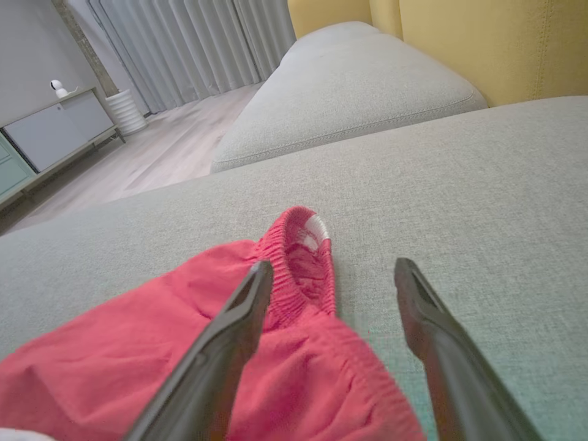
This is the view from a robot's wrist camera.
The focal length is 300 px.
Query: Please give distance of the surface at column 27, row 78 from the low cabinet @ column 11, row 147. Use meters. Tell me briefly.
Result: The distance is about 0.92m.
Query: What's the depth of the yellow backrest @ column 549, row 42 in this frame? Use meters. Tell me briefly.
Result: Close to 0.39m.
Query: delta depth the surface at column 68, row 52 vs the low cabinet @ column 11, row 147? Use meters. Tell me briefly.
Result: 0.95m behind.
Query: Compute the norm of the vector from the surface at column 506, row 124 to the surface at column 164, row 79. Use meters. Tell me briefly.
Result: Straight line: 4.09m.
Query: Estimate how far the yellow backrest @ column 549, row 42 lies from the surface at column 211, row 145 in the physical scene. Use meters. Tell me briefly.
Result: About 1.86m, straight-line.
